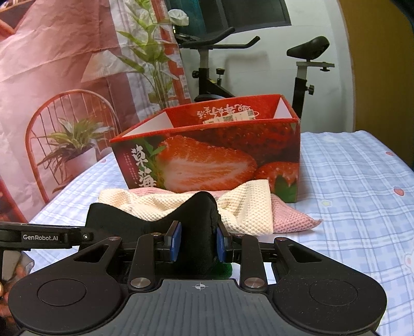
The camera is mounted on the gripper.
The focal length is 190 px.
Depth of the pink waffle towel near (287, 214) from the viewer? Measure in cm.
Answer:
roughly 21 centimeters
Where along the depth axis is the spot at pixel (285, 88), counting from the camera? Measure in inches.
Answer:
roughly 42 inches
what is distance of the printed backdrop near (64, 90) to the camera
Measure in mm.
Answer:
roughly 522 millimeters
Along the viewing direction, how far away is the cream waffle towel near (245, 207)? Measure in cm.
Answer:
roughly 22 centimeters
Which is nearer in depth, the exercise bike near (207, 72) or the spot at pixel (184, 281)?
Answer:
the spot at pixel (184, 281)
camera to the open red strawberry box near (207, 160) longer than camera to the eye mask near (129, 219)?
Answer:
yep
